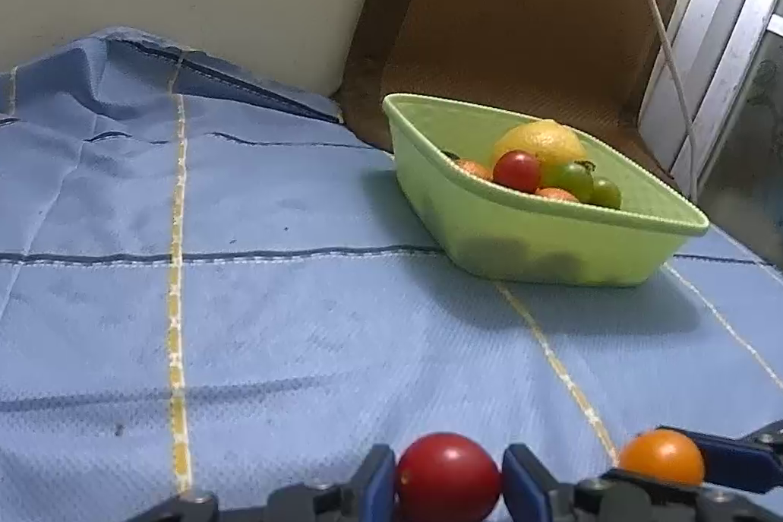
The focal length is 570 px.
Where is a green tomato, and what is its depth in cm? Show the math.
Location: (572, 176)
Opposite edges: (548, 167), (592, 187)
Size in the image = √((592 − 548)² + (187 − 167)²) = 48 px
Real size ≈ 2.7 cm
Depth = focal length × real size ÷ size in the image = 570 × 2.7 ÷ 48 = 32.1 cm
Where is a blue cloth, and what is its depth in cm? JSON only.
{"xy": [2, 362], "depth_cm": 14.6}
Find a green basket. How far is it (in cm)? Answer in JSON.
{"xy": [496, 231], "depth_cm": 25.9}
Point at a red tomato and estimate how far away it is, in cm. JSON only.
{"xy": [449, 482], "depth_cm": 14.0}
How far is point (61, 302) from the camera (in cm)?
17.8
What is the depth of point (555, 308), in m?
0.282
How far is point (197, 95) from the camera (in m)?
0.402
